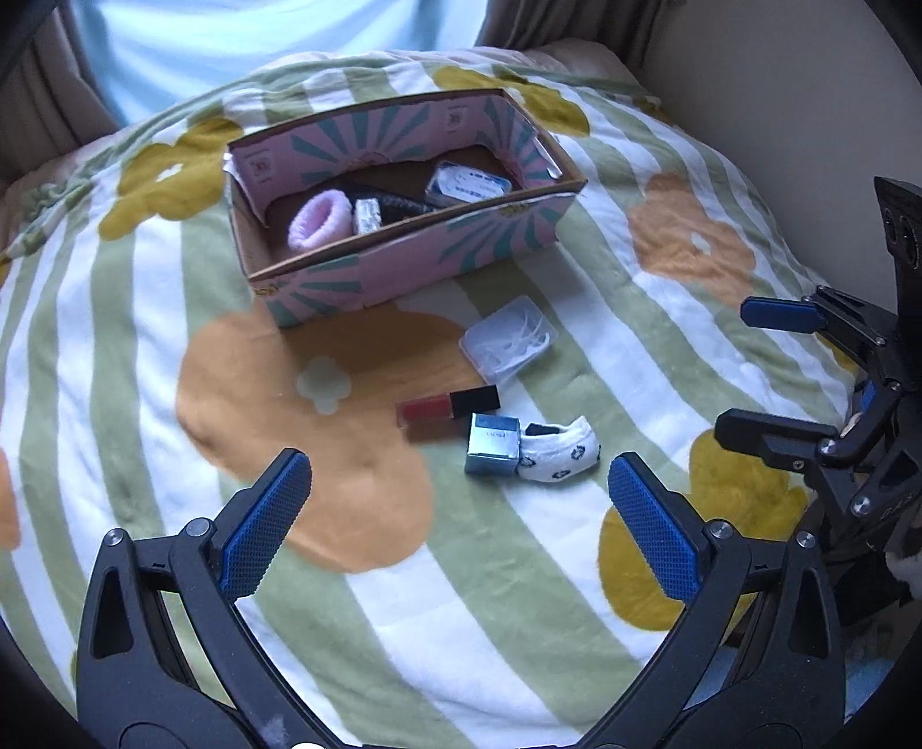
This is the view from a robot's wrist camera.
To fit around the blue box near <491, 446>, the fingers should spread 3.5 cm.
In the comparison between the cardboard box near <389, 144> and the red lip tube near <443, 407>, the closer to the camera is the red lip tube.
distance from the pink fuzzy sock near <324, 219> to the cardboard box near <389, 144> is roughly 11.6 cm
